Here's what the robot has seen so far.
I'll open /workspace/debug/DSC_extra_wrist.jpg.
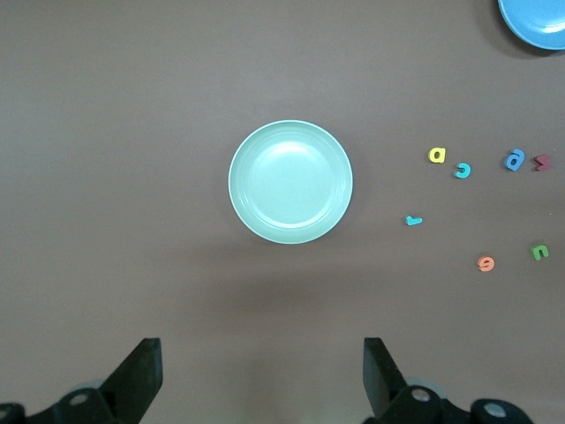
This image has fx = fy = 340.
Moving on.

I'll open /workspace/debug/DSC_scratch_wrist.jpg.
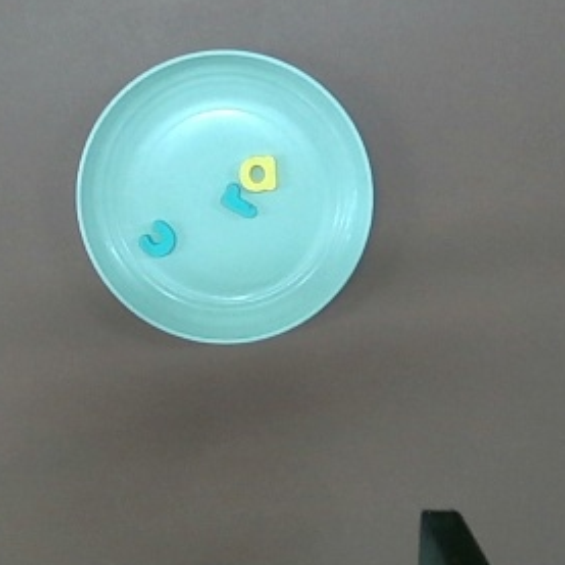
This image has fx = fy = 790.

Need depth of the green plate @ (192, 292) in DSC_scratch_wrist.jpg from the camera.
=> 55.2cm
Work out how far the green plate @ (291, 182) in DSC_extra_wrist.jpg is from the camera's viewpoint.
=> 56.3cm
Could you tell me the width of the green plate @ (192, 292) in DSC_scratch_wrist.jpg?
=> 19.8cm
